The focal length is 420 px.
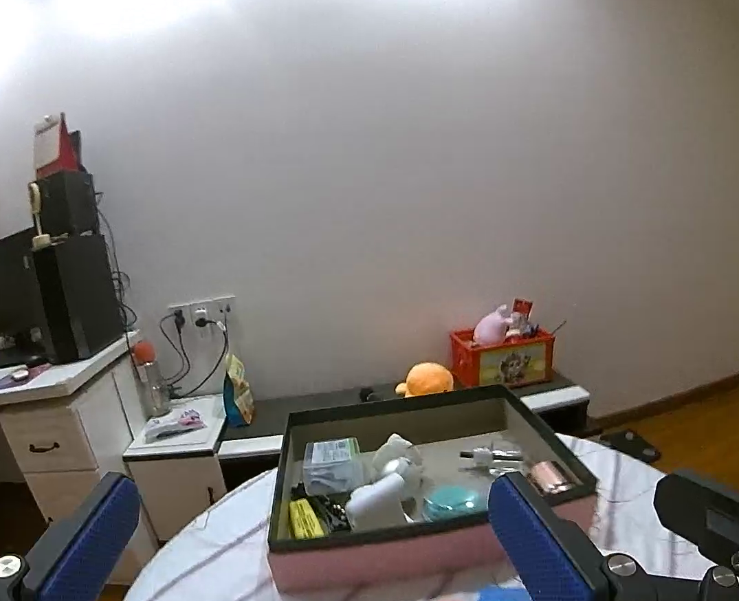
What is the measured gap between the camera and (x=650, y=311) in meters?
1.626

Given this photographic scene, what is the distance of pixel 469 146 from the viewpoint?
1411 mm

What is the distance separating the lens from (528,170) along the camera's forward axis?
1454mm

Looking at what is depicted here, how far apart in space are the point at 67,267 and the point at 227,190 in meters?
0.575

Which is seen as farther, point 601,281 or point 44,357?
point 601,281

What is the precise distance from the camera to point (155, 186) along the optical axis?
1278mm

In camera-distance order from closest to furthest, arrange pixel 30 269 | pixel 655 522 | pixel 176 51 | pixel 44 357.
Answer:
pixel 655 522 → pixel 30 269 → pixel 44 357 → pixel 176 51

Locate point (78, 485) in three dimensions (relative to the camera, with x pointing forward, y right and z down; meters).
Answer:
(0.861, -0.780, 0.487)

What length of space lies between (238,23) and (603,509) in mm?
1634

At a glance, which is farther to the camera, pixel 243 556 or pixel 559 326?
pixel 559 326

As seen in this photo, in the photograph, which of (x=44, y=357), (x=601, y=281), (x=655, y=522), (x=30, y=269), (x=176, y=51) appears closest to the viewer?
(x=655, y=522)

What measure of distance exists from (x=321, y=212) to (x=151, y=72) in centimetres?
81.7

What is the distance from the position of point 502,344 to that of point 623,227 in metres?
0.835

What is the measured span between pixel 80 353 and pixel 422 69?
145.0cm

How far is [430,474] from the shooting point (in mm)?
424

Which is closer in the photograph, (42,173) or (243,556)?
(243,556)

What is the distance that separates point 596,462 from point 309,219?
1.161m

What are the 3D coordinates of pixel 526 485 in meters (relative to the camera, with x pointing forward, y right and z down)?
(0.095, 0.041, 0.045)

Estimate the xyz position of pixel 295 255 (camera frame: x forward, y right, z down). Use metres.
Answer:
(1.385, -0.241, -0.151)

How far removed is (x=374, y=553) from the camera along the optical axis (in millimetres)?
275

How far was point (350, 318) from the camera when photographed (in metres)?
1.443

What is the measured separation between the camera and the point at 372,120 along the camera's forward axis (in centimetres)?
135.1

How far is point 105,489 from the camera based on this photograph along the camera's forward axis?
0.079m
